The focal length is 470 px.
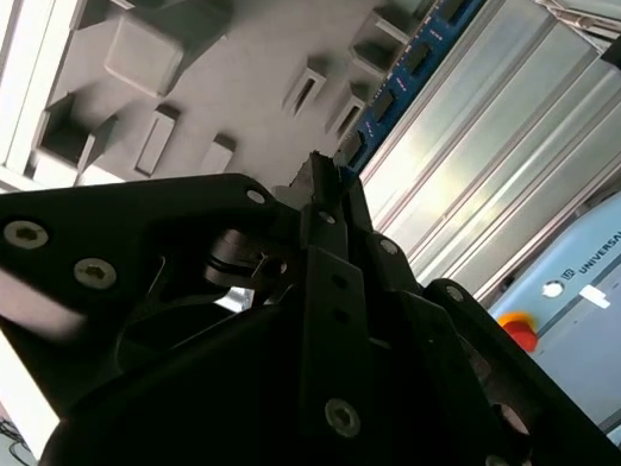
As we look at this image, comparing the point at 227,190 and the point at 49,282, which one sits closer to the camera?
the point at 49,282

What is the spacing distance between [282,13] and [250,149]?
0.100m

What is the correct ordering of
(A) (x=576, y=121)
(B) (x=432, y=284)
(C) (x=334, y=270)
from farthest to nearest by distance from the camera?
(A) (x=576, y=121) → (B) (x=432, y=284) → (C) (x=334, y=270)

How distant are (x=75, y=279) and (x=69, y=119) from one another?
32.7 centimetres

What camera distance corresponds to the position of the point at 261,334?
84 mm

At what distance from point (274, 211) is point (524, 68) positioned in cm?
28.8

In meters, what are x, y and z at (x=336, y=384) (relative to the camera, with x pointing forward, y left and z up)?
(0.073, -0.004, -0.023)

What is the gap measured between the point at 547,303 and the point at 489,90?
0.187m

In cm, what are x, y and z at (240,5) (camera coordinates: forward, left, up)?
(30.6, 4.6, 15.1)

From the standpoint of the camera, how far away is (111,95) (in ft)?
1.109

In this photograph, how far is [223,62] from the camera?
325 millimetres

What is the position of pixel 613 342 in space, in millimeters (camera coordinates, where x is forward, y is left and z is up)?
(440, -278, -101)

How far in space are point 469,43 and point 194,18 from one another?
18.6 cm

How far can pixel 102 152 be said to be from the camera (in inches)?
14.13

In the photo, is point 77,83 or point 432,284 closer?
point 432,284

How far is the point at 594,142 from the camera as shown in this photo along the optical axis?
360mm

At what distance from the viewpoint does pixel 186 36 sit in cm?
20.1

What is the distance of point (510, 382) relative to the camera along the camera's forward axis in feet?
0.357

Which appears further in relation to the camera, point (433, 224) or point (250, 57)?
point (433, 224)

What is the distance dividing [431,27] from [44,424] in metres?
0.143

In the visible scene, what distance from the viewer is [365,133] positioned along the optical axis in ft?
0.517

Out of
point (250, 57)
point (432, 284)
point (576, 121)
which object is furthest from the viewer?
point (576, 121)

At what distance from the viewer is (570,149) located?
1.192ft
